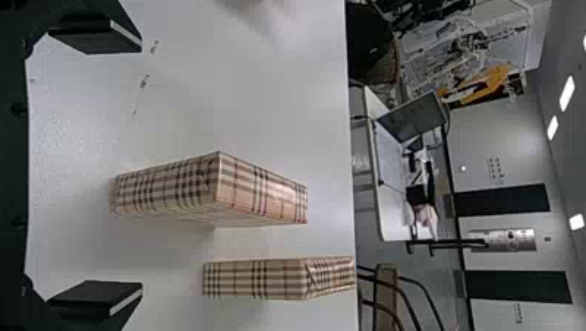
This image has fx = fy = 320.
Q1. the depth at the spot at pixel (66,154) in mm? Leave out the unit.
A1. 206

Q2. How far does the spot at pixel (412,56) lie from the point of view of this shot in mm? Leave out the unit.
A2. 4757

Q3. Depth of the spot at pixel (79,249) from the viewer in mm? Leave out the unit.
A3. 204

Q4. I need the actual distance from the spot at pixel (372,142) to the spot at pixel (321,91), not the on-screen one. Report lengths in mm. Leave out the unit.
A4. 642

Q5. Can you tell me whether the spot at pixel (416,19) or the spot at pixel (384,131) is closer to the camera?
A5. spot at pixel (384,131)

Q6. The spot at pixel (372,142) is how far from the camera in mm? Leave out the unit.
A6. 1173

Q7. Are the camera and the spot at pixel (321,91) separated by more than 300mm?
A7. Yes

